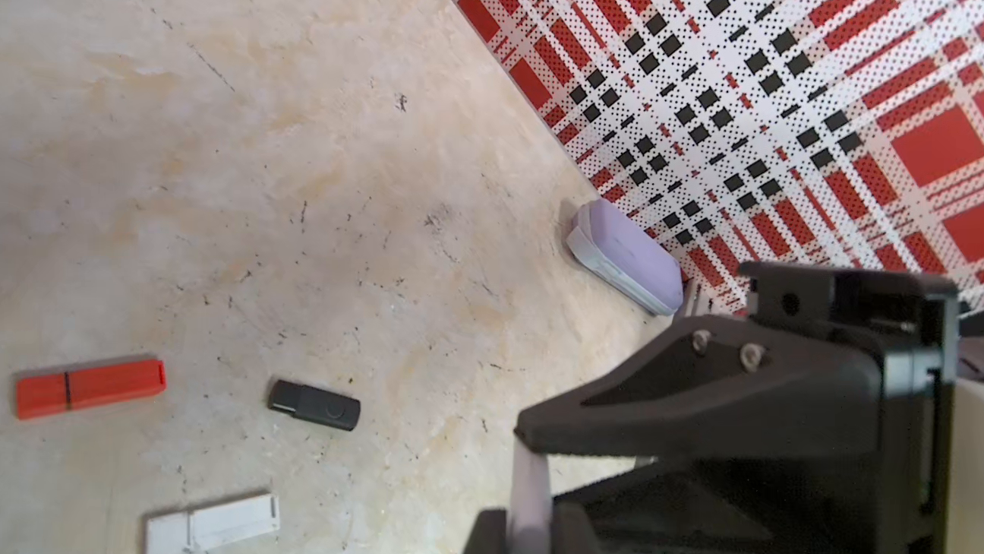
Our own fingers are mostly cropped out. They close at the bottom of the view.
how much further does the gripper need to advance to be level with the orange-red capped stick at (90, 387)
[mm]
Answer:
Approximately 128 millimetres.
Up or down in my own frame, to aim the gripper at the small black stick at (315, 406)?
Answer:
Down.
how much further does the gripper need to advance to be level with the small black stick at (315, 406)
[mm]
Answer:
Approximately 176 millimetres.
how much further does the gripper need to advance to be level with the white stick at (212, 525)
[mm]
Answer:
Approximately 108 millimetres.
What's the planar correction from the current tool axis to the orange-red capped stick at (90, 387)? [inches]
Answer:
Left: 8 inches, down: 3 inches.
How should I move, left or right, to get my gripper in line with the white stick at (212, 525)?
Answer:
Left.
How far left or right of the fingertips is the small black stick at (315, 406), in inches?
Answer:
Left: 5 inches.
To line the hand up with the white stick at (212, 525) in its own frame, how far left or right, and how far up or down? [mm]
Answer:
Left: 158 millimetres, down: 146 millimetres.
